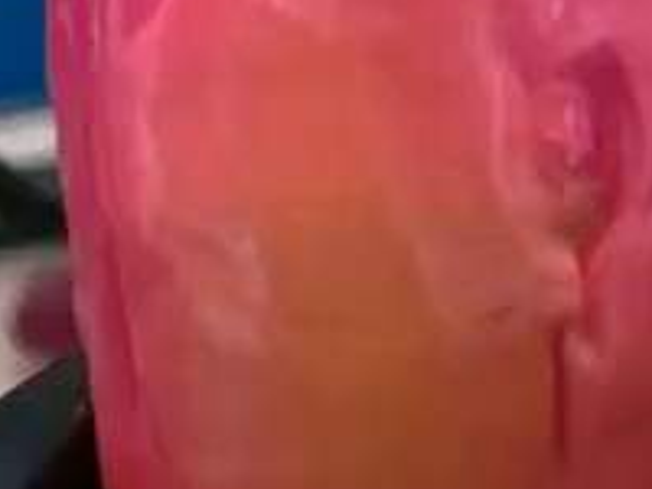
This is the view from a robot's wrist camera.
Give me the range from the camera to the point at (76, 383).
9.0 centimeters
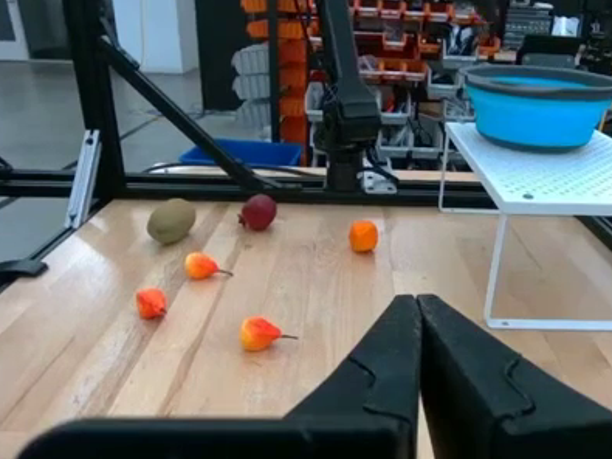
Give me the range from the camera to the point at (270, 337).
45.7 centimeters
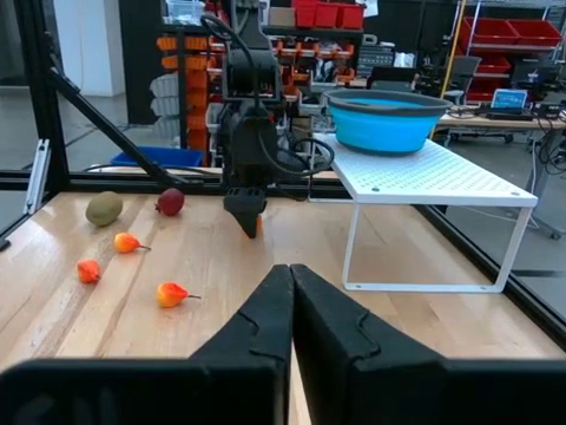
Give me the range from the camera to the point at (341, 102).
57.2 centimeters
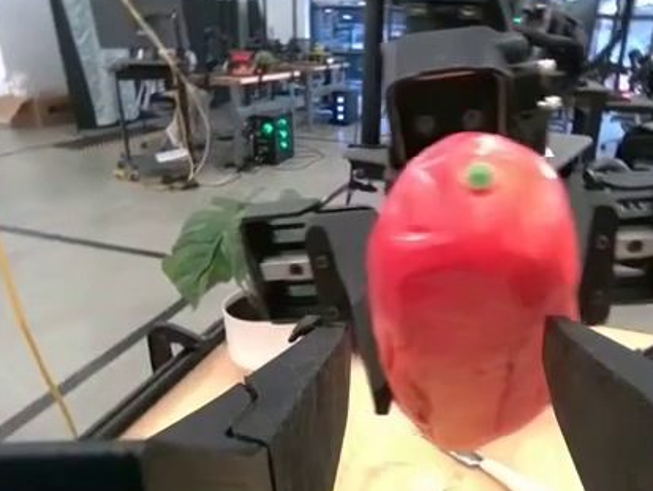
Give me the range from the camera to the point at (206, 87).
474.3 centimeters
